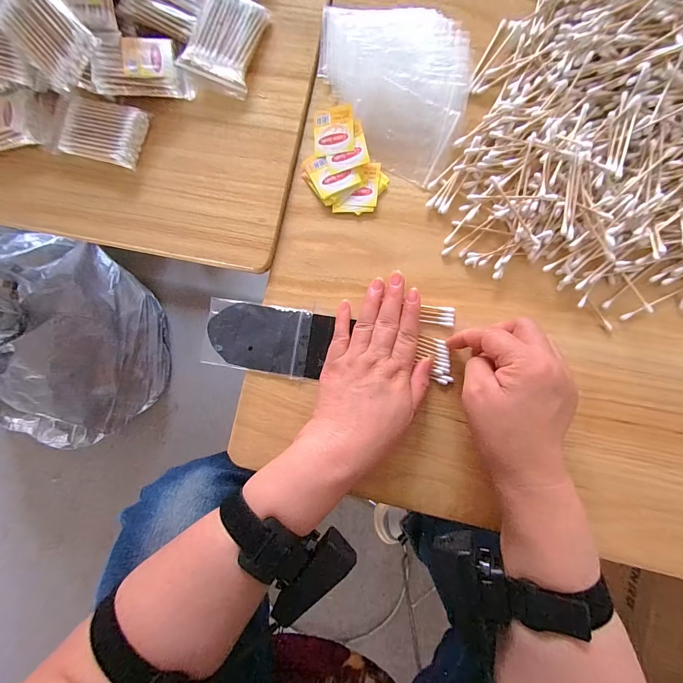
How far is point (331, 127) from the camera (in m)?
0.321
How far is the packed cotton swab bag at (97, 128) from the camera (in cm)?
33.1
